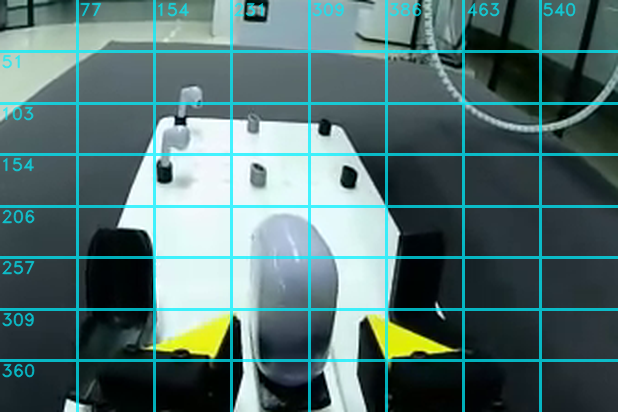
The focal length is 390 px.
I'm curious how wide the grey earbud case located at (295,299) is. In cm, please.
2.2 centimetres
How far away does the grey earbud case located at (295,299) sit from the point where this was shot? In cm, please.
9.3 centimetres
